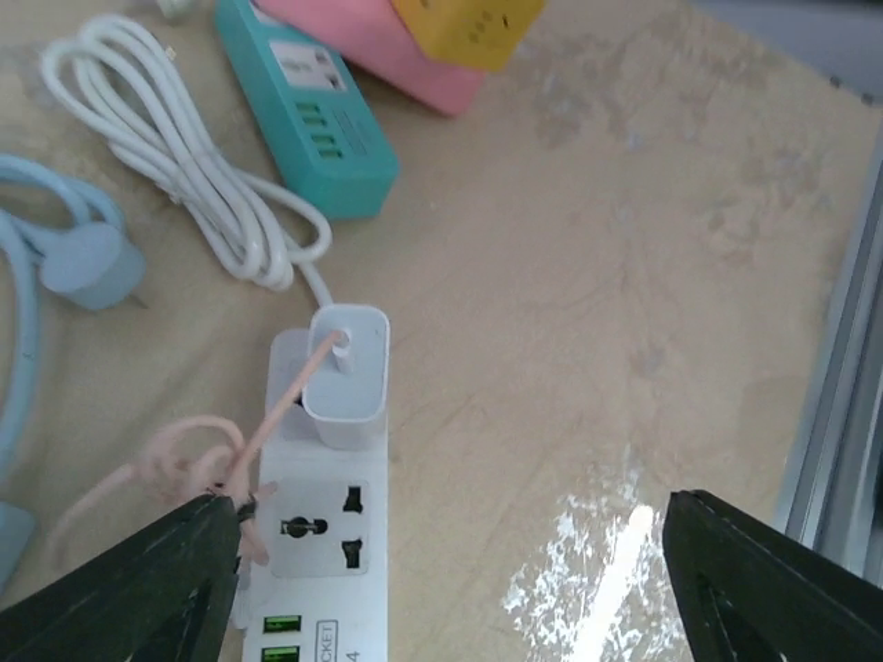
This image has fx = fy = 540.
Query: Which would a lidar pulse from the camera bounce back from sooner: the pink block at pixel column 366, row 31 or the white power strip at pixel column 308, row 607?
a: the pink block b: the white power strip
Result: b
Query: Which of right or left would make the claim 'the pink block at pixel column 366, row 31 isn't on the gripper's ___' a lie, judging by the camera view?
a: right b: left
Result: b
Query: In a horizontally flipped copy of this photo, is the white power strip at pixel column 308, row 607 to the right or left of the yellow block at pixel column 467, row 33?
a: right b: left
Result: a
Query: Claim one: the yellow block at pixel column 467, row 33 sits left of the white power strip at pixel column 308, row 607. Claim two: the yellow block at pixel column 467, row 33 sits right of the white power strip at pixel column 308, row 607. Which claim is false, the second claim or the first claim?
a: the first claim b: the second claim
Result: a
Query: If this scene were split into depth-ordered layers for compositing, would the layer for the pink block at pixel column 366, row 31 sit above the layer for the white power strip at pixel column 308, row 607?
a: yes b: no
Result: b
